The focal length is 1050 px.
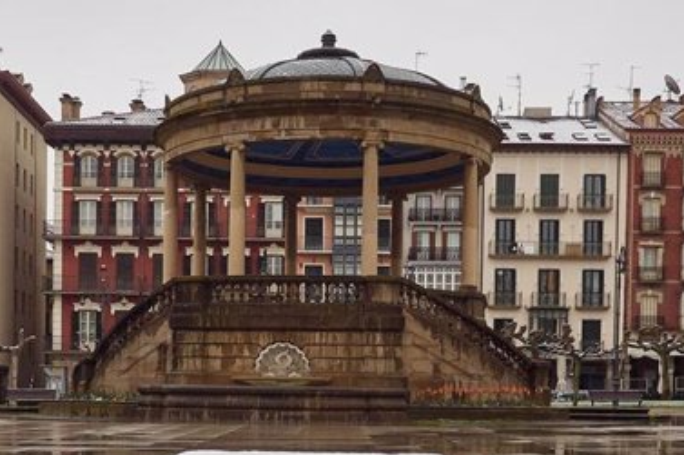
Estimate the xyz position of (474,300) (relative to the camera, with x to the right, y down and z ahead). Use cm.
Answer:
(408, 225, 3255)

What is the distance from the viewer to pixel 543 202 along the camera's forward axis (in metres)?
73.6

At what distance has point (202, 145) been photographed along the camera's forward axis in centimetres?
2887

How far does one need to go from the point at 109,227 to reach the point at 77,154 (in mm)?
5592

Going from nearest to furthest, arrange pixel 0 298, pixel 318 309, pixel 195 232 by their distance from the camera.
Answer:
pixel 318 309 → pixel 195 232 → pixel 0 298

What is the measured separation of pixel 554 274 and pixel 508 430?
5511 centimetres

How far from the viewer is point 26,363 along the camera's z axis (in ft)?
254

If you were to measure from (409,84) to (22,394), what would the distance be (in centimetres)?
1514

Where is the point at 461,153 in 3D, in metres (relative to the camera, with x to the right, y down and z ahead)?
(3.30, -2.04, 29.34)

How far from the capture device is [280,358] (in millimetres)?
25696

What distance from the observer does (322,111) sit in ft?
89.7

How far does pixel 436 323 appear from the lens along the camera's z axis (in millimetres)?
26924

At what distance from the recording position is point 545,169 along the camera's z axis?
7350 centimetres

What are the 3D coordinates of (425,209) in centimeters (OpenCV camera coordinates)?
(586, -126, 7453)

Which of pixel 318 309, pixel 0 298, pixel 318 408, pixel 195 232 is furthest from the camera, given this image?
pixel 0 298

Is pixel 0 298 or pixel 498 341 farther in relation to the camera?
pixel 0 298

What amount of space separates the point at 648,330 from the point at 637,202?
9028mm

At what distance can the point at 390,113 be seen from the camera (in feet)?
90.6

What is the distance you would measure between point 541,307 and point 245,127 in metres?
48.7

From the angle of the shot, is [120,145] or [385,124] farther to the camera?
[120,145]

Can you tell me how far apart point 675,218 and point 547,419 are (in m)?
52.6

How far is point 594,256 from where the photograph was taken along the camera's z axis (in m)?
73.5
